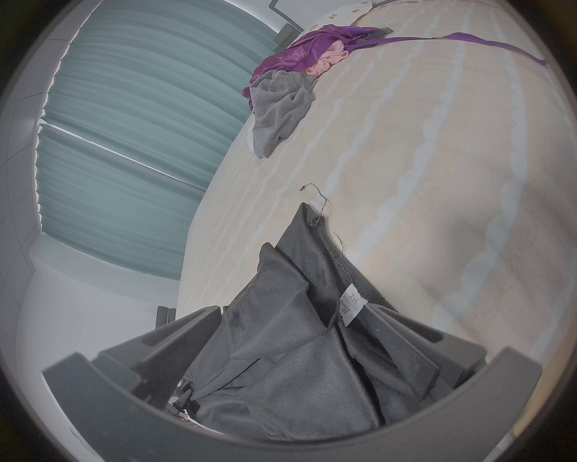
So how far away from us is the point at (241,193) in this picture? 15.3 inches
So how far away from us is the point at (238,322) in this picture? 7.5 inches
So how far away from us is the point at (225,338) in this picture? 8.0 inches
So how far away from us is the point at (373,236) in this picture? 4.5 inches
